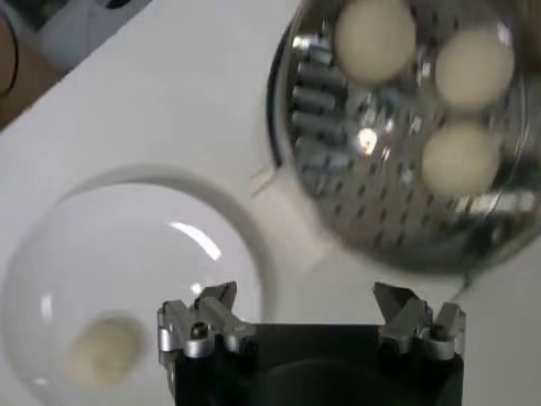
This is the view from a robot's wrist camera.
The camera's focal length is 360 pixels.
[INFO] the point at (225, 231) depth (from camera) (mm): 469
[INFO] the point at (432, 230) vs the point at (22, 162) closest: point at (432, 230)
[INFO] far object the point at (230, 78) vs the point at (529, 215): point at (230, 78)
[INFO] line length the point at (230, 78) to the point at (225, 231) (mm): 199
